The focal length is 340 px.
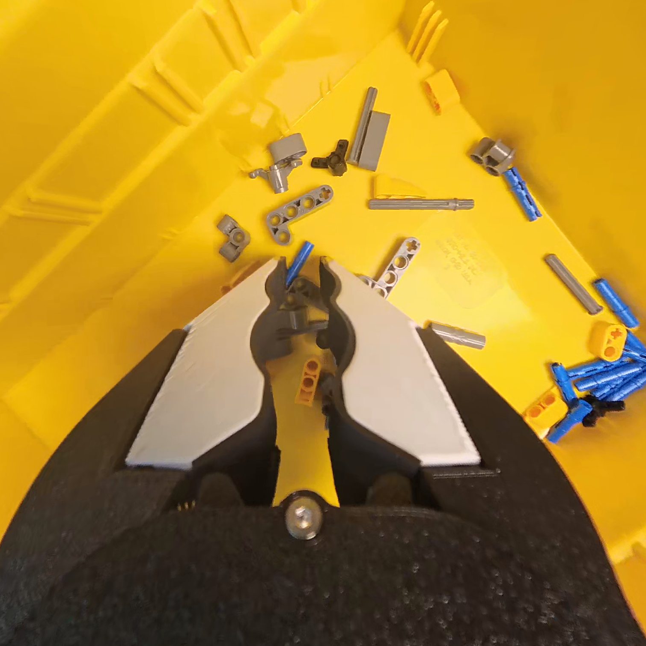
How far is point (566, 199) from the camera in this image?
13.2 cm

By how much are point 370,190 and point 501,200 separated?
55 mm

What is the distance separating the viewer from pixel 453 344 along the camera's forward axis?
0.518 ft

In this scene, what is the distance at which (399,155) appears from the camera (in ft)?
0.47

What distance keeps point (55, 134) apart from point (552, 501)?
0.410 ft

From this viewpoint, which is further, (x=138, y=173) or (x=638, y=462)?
(x=638, y=462)

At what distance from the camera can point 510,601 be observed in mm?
48

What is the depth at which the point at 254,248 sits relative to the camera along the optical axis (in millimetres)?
155

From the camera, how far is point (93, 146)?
0.08 m

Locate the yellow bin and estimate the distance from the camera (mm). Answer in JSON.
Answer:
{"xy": [163, 61], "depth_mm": 75}

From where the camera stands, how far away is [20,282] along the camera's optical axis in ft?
0.36

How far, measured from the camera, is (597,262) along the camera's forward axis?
0.14 metres

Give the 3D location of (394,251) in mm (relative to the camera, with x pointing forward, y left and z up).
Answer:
(151, -31, 32)

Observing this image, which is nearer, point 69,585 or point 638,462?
point 69,585

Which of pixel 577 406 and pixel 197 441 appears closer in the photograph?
pixel 197 441

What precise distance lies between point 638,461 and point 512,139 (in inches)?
5.07

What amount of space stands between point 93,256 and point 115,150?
2.00 inches

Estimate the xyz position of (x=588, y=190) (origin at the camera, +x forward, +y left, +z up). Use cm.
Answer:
(12.0, -9.1, 4.7)
